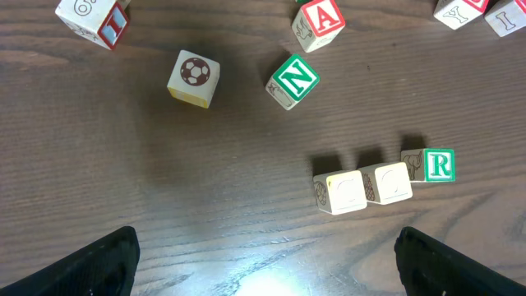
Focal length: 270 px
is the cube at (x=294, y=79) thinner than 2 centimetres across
No.
